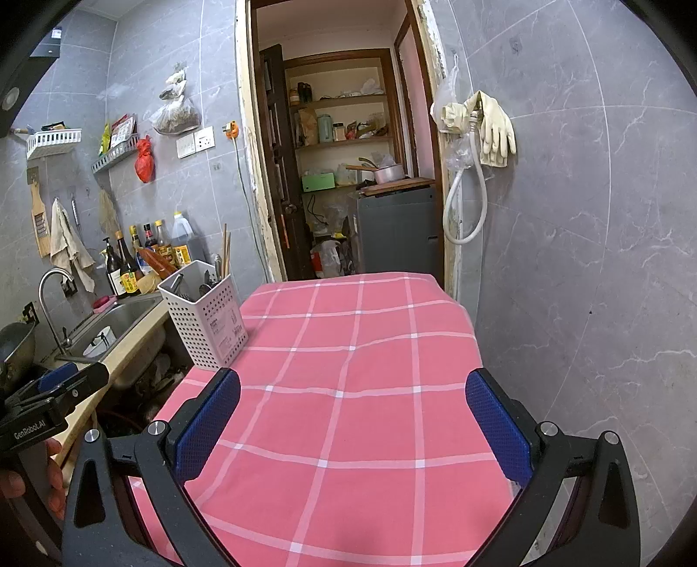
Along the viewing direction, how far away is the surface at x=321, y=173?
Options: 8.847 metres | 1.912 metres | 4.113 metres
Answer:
1.912 metres
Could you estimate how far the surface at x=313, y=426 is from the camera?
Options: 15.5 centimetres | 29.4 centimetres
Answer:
29.4 centimetres
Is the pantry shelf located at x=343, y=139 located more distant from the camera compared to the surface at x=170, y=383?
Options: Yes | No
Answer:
Yes
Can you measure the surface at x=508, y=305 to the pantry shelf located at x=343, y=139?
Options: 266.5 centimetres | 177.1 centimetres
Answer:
177.1 centimetres
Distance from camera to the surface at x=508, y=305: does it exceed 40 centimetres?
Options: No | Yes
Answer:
Yes
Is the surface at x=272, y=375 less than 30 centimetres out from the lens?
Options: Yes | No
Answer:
No
